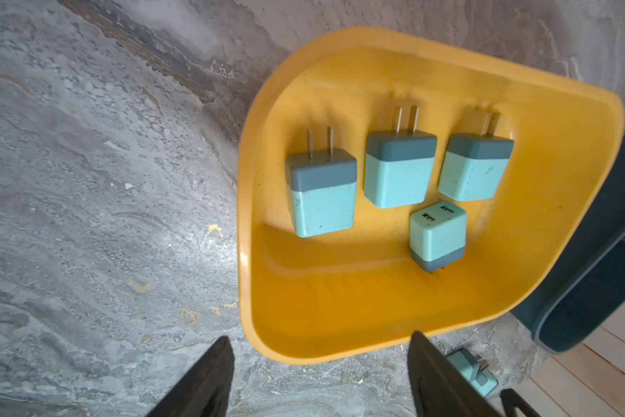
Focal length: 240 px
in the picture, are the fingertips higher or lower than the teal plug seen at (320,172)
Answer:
lower
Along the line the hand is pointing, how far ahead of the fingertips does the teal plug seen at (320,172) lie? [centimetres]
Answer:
7.0 centimetres
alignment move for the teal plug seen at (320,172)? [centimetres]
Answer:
0.0 centimetres to the left and 4.1 centimetres up
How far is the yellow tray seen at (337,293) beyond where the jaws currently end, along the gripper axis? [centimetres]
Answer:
7.8 centimetres
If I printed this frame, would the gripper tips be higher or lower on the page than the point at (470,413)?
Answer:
higher
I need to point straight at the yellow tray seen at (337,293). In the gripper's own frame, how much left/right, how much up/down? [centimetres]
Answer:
1.3 centimetres to the right and 5.5 centimetres down
